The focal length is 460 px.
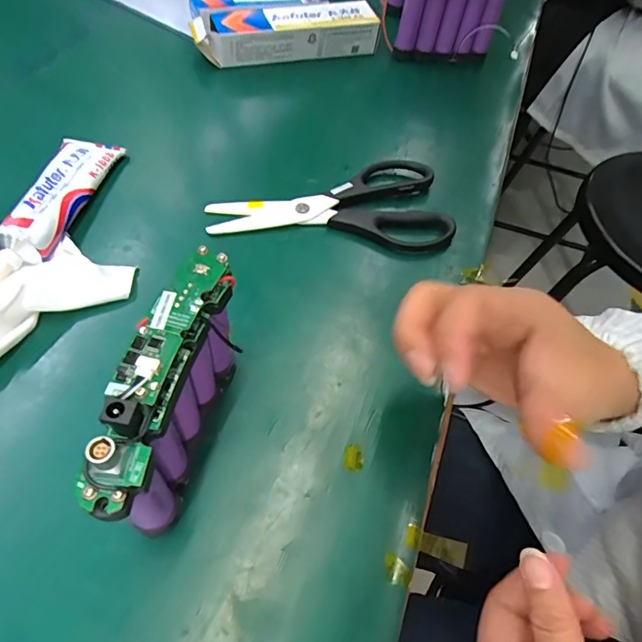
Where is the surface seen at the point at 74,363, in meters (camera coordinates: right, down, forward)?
(-0.149, 0.026, 0.280)

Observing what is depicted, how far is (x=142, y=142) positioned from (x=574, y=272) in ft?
1.93

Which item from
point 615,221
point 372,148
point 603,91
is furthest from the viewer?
point 603,91

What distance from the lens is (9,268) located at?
11.58 inches

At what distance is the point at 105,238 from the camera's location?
1.102ft

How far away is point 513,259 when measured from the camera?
1314 mm

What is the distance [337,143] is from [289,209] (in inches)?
4.37

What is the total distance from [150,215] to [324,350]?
175 millimetres

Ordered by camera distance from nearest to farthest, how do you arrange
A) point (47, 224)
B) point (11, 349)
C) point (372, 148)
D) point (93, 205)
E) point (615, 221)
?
point (11, 349)
point (47, 224)
point (93, 205)
point (372, 148)
point (615, 221)

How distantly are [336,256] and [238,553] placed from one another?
0.20 metres

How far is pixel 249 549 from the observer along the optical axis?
0.750 feet

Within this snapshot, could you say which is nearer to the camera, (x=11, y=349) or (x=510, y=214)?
(x=11, y=349)

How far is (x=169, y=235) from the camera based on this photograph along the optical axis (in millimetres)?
344

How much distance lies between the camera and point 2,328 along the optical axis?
28.0cm

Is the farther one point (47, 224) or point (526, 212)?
point (526, 212)

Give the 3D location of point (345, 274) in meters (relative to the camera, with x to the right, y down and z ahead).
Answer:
(0.018, -0.033, 0.335)

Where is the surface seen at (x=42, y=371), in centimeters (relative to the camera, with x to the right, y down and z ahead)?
(-16.6, 3.0, 27.7)

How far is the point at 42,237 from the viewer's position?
1.005 feet

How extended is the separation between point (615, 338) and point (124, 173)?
14.52 inches

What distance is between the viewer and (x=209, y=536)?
231mm

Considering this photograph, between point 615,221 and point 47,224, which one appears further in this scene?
point 615,221

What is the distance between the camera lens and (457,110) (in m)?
0.46

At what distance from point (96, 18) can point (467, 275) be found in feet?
1.58
